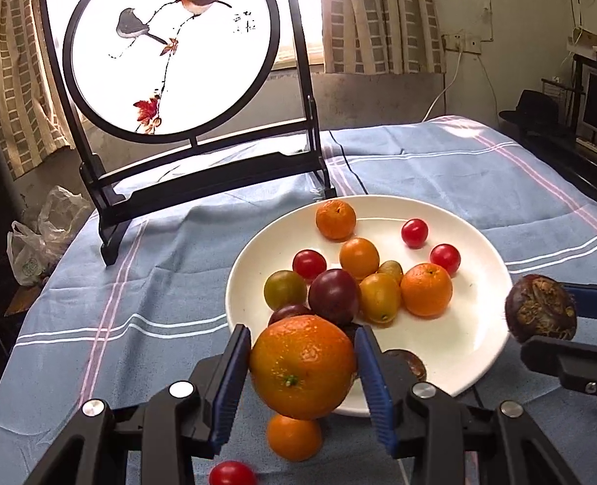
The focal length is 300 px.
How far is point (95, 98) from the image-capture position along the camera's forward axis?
30.6 cm

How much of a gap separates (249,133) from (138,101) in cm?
16.4

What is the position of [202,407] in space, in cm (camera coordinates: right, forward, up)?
(-2.6, 7.0, -4.4)

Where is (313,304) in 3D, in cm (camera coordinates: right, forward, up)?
(1.1, 21.5, -4.5)

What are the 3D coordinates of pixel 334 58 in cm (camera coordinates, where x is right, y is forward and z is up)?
(11.2, 82.6, 58.5)

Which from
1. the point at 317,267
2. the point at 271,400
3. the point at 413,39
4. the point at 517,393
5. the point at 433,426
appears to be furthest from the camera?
the point at 413,39

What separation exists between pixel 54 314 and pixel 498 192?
655 mm

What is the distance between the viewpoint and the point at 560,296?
0.330 feet

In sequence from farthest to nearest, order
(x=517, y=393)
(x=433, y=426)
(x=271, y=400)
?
(x=517, y=393) → (x=271, y=400) → (x=433, y=426)

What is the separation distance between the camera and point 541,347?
0.089 meters

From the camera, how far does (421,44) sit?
30.77 inches

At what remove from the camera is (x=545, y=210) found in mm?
330

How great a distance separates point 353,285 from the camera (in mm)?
215

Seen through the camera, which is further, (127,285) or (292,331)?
(127,285)

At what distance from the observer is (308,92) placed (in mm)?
378

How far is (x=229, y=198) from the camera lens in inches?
18.28

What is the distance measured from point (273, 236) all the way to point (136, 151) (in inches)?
39.41

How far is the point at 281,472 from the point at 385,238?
253 mm

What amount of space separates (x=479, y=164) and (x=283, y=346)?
51.1cm

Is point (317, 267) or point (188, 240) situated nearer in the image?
point (317, 267)

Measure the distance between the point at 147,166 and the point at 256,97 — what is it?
0.739 meters

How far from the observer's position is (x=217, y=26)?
0.311 m

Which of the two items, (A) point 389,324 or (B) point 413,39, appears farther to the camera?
(B) point 413,39
